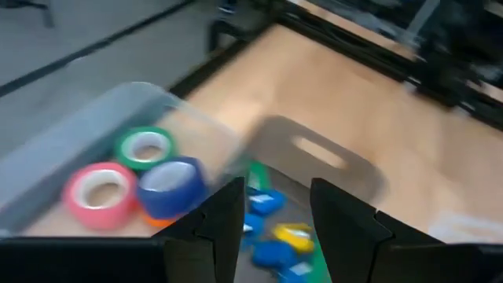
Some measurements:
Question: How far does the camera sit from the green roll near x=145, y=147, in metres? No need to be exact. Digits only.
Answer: 0.29

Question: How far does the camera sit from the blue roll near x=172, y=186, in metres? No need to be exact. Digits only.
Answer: 0.22

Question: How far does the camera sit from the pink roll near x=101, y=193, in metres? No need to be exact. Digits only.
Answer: 0.26

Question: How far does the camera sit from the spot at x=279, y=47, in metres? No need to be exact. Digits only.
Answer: 0.52

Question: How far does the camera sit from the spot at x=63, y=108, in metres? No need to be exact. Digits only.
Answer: 1.36

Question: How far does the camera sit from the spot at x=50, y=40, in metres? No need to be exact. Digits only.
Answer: 1.65

